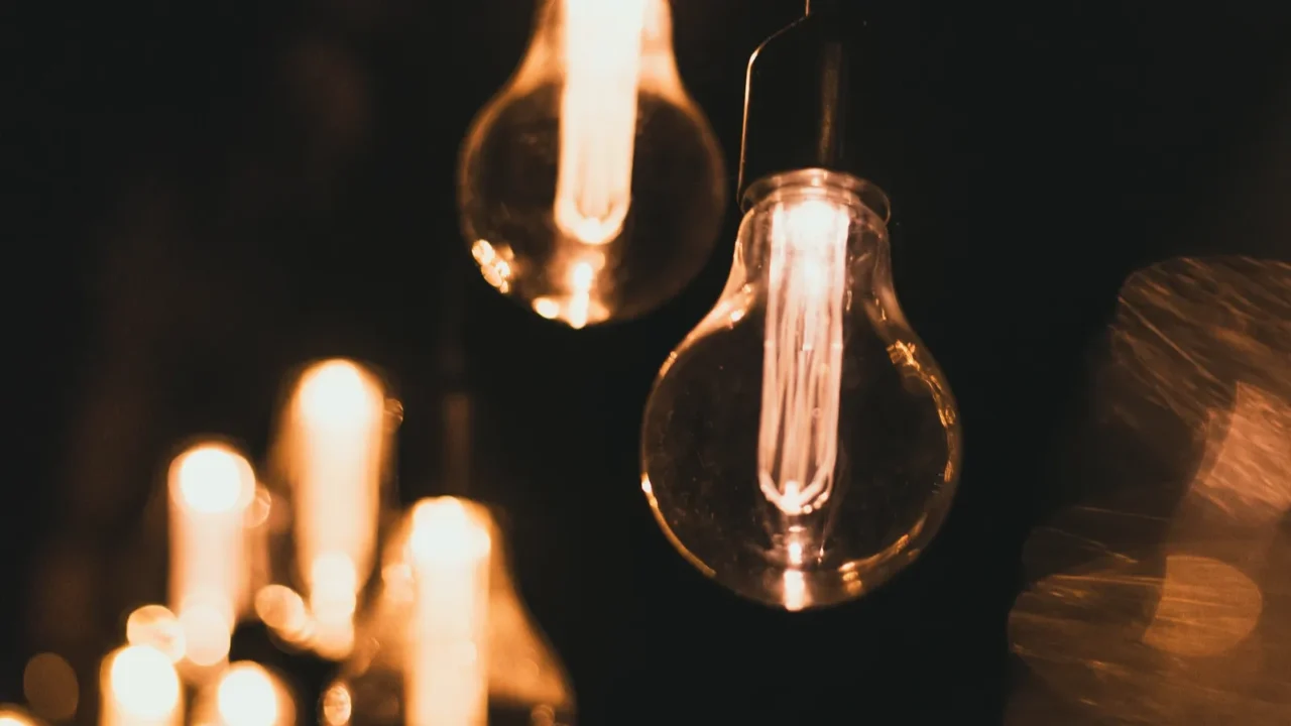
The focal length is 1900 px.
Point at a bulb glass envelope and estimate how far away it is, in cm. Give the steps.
Location: (805, 409)
Edges: (789, 607), (820, 169)
Size in the image = √((820 - 789)² + (607 - 169)²) = 439 px
Real size ≈ 8.8 cm
Distance = focal length · real size / size in the image = 1900 · 8.8 / 439 = 38.1 cm
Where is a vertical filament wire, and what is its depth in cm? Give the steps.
Location: (802, 354)
Edges: (794, 514), (815, 197)
Size in the image = √((815 - 794)² + (514 - 197)²) = 318 px
Real size ≈ 6.4 cm
Distance = focal length · real size / size in the image = 1900 · 6.4 / 318 = 38.2 cm
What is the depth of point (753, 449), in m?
0.379
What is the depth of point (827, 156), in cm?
39.4
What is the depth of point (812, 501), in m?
0.377
